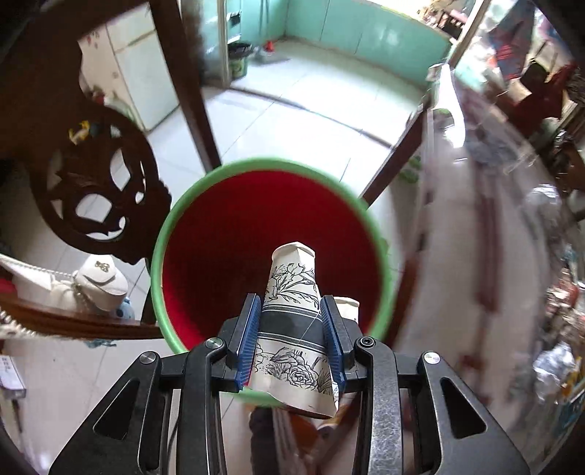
- foreground pick, the spot at (259, 93) vs the spot at (444, 328): The spot at (444, 328)
- the spot at (172, 328)–the spot at (443, 168) distance: 319 millimetres
- camera distance difference the spot at (378, 159) vs the spot at (172, 328): 968 millimetres
- the spot at (444, 328) to the spot at (378, 159) dist: 1212 millimetres
- the spot at (187, 138) distance from lens: 1084 millimetres
- larger camera distance the spot at (169, 329) or the spot at (443, 168): The spot at (443, 168)
- the spot at (187, 138) ↔ the spot at (259, 93) distance: 590 millimetres
